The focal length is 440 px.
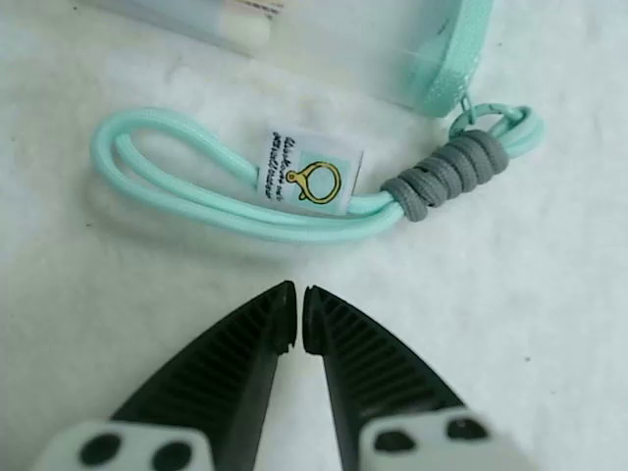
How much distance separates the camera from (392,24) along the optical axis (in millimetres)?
151

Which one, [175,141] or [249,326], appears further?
[175,141]

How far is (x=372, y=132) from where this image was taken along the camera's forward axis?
152 mm

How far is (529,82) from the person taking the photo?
16.0 centimetres

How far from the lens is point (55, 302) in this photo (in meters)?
0.141

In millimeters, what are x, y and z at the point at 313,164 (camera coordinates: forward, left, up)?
(143, 3, 23)

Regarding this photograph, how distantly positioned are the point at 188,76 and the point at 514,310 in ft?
0.452

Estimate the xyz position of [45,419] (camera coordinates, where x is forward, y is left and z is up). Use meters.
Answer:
(0.134, 0.084, -0.056)

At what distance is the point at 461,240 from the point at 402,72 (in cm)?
6.2

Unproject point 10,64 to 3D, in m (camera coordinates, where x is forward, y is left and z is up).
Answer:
(0.146, 0.104, 0.057)

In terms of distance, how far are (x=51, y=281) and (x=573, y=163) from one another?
0.593ft

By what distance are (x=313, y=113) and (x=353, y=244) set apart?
0.155 ft

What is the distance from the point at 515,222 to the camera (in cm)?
15.6

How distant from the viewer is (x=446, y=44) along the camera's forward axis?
0.498 ft

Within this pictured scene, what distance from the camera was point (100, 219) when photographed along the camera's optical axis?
14.5 cm

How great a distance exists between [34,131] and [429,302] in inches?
5.66

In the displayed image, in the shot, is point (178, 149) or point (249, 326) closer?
point (249, 326)

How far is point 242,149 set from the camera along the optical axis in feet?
0.495

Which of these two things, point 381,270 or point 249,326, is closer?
point 249,326

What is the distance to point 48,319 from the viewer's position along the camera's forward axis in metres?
0.140

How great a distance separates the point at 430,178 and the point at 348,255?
0.121 ft
